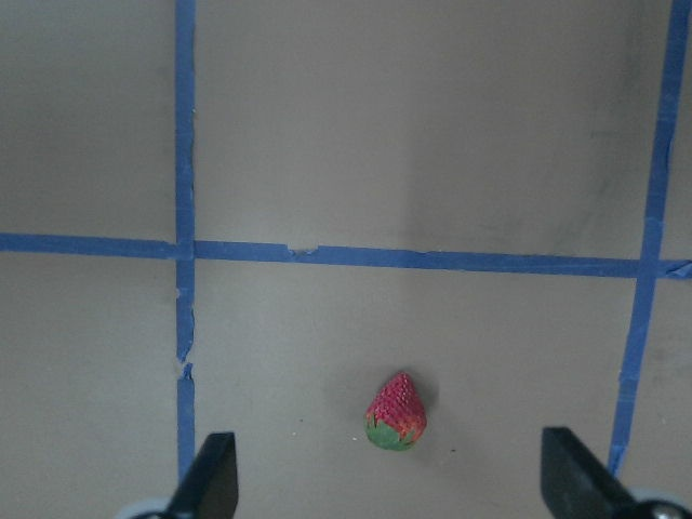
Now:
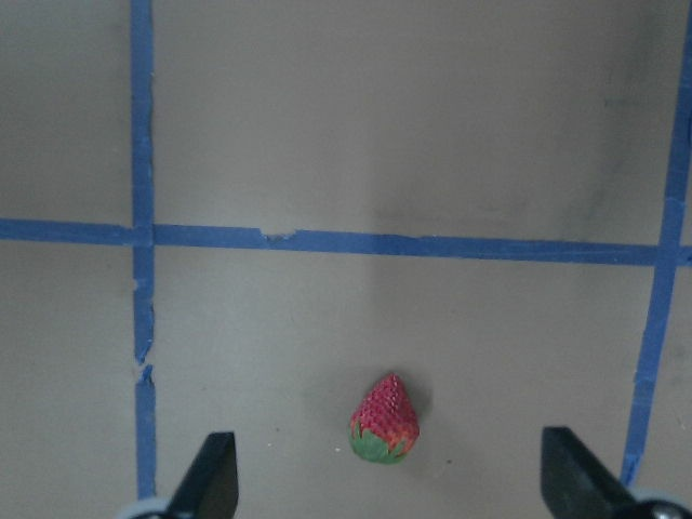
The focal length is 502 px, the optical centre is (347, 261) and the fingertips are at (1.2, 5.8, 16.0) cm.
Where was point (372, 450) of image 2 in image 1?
[385, 438]
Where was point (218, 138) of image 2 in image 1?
[251, 167]
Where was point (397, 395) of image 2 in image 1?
[407, 391]
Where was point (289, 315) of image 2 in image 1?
[312, 320]
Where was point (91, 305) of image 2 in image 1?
[139, 311]
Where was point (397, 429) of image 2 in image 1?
[407, 420]
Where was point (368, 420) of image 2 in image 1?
[381, 412]
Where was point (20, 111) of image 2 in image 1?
[76, 142]
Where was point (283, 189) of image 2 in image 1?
[307, 210]
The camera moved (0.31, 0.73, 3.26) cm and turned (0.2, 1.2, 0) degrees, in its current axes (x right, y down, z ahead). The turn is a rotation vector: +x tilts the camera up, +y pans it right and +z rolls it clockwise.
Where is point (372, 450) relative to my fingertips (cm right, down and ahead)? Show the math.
Match in image 1: (385, 438)
Lens distortion: small
Without the rotation = (385, 438) rotated by (-0.2, -1.2, 0) degrees = (374, 440)
Disparity in y = 440 - 450 = -10 px
Pixels from centre = 440 - 261 = 179 px
Depth = (focal length * move down - pixels from centre * move ahead) / disparity = (502 * 0.73 - 179 * 3.26) / (-10) = (366.46 - 583.54) / (-10) = -217.08 / (-10) = 21.7 cm
Right of the camera = (x - centre x) * depth / focal length = (372 - 347) * 21.7 / 502 = 1.1 cm
Down from the camera = (y - centre y) * depth / focal length = (450 - 261) * 21.7 / 502 = 8.2 cm
From the fingertips = (right, down, depth) - fingertips = (1.1, 8.2, 21.7) - (1.2, 5.8, 16.0) = (-0.1, 2.4, 5.7) cm
Between the fingers? no
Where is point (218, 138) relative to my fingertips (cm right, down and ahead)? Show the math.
Match in image 1: (251, 167)
Lens distortion: small
Without the rotation = (251, 167) rotated by (-0.2, -1.2, 0) degrees = (240, 168)
Disparity in y = 168 - 138 = 30 px
Pixels from centre = 168 - 261 = -93 px
Depth = (focal length * move down - pixels from centre * move ahead) / disparity = (502 * 0.73 - (-93) * 3.26) / 30 = (366.46 - (-303.18)) / 30 = 669.64 / 30 = 22.3 cm
Right of the camera = (x - centre x) * depth / focal length = (218 - 347) * 22.3 / 502 = -5.7 cm
Down from the camera = (y - centre y) * depth / focal length = (138 - 261) * 22.3 / 502 = -5.5 cm
From the fingertips = (right, down, depth) - fingertips = (-5.7, -5.5, 22.3) - (1.2, 5.8, 16.0) = (-6.9, -11.3, 6.3) cm
Between the fingers? no
